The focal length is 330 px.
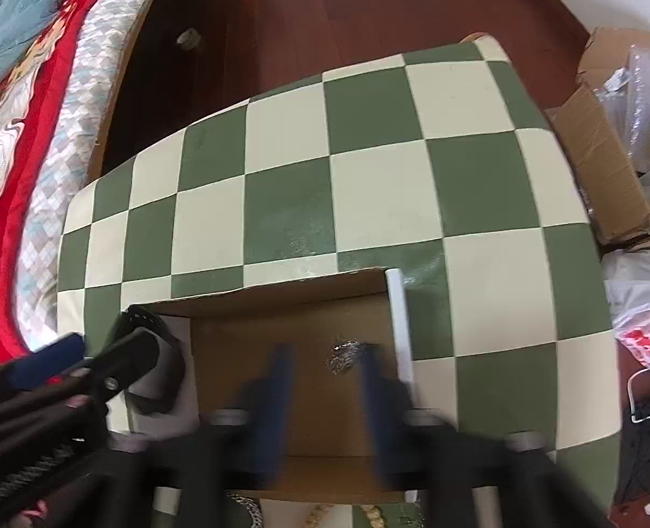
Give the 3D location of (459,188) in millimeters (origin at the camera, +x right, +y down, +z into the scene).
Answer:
(94, -53, 217)

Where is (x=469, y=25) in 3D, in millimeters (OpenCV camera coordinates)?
(414, -688, 714)

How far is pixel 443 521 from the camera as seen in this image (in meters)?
0.046

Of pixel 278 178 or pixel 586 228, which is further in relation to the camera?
pixel 278 178

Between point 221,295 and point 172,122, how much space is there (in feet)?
3.256

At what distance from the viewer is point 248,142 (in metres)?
0.276

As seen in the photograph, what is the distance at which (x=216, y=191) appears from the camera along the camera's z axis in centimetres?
27.5

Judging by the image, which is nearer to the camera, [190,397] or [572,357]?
[572,357]

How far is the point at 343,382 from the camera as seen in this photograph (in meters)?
0.216

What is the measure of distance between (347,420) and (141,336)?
0.480 feet

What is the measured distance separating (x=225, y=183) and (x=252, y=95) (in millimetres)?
723

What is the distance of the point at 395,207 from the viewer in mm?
228

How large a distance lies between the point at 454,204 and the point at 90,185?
1.364 ft

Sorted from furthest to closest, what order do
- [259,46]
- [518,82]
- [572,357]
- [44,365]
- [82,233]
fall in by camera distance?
[259,46] > [82,233] > [518,82] > [572,357] > [44,365]

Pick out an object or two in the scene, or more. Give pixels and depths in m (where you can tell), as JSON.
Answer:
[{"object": "shallow cardboard box", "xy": [301, 366], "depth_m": 0.225}, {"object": "silver link bracelet", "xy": [246, 523]}, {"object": "checkered table", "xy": [382, 160], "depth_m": 0.237}, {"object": "silver chain", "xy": [344, 354]}]

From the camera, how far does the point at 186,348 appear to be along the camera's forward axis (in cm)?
24.6

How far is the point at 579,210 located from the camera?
188 millimetres

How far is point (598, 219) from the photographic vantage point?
0.465 metres
